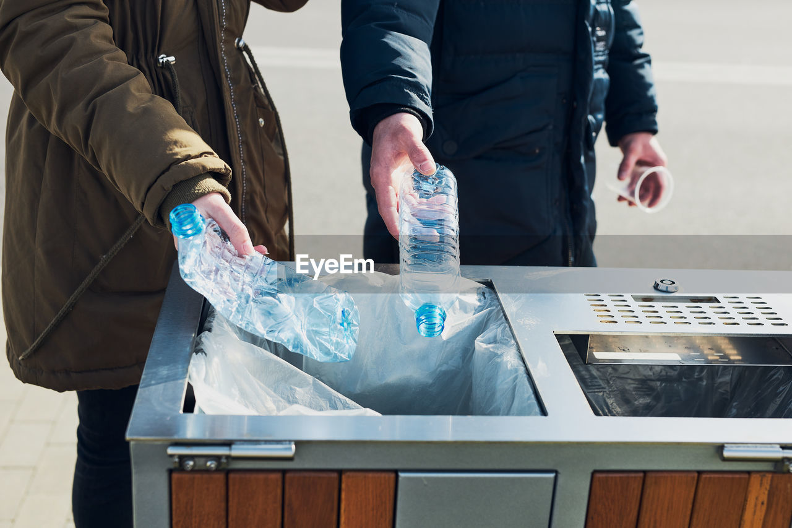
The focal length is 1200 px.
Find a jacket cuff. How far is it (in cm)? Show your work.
Position in the image: (191, 194)
Endpoints: (159, 209), (218, 181)
Apparent span = sqrt((218 - 159)**2 + (209 - 181)**2) = 65 px
True span ~ 6.8 cm
Distance from the camera = focal length * true span / apparent span = 1200 * 6.8 / 65 = 125.5 cm
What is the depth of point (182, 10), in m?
1.42
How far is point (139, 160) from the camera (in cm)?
124.5
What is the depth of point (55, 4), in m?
1.32
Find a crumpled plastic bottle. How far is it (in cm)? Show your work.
Position in the image: (263, 293)
Endpoints: (172, 229), (354, 350)
Apparent span = sqrt((354 - 172)**2 + (350 - 229)**2) = 219 px
True span ~ 23.9 cm
Distance from the camera = focal length * true span / apparent span = 1200 * 23.9 / 219 = 131.0 cm
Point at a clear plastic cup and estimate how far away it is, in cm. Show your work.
Position in the image: (646, 188)
Endpoints: (608, 188), (673, 187)
Apparent span = sqrt((673 - 608)**2 + (188 - 187)**2) = 65 px
True span ~ 9.8 cm
Distance from the camera = focal length * true span / apparent span = 1200 * 9.8 / 65 = 180.9 cm
